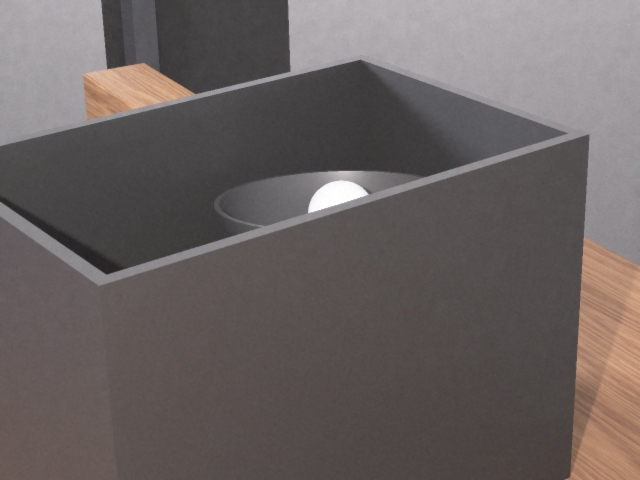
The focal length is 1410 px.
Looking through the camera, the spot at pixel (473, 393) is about 30.6 inches away.
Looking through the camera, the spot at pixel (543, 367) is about 31.8 inches away.
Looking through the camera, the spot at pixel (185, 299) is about 25.1 inches away.
